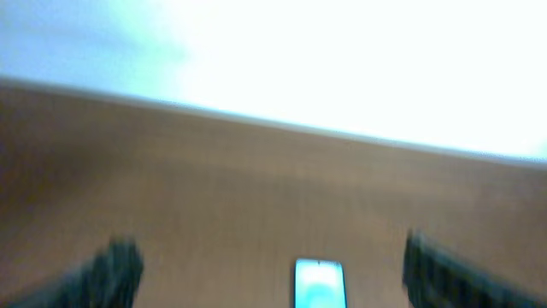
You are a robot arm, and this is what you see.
Please report the distance between the fingertips and the phone. Answer in cm. 34.0 cm.
